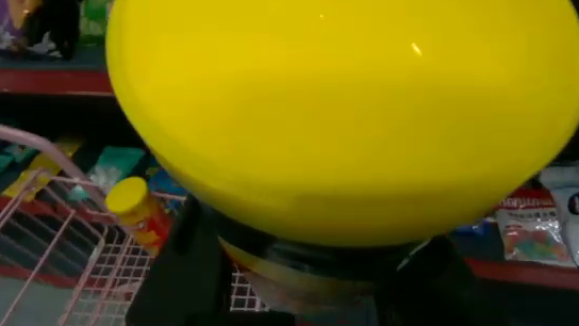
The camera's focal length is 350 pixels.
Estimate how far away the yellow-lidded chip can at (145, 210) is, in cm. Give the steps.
Actual size ≈ 6.9 cm
Edges: (125, 228), (158, 200)
Size in the image = √((158 − 125)² + (228 − 200)²) = 43 px
Distance from the camera = focal length × actual size ÷ size in the image = 350 × 6.9 ÷ 43 = 56.2 cm
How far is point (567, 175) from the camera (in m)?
0.78
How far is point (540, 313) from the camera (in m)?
0.95
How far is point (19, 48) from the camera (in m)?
0.67
